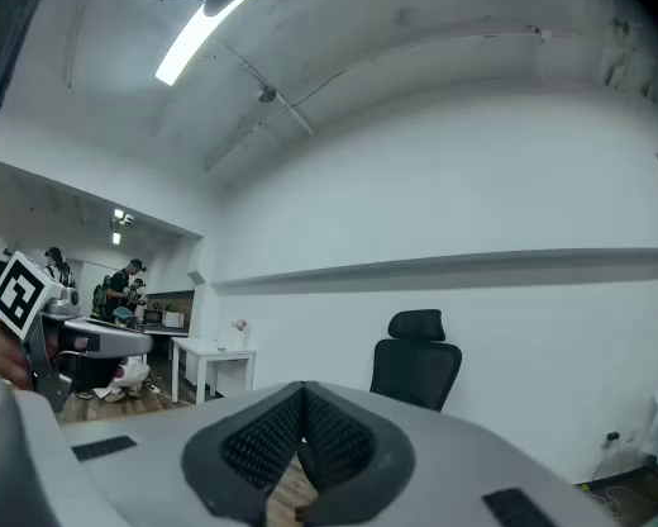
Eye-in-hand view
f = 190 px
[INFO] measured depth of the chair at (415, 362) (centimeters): 86.7
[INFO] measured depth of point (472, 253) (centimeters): 87.9
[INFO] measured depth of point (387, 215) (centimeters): 119.4
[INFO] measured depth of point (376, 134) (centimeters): 145.2
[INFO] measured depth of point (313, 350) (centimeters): 132.1
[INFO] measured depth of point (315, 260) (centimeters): 138.0
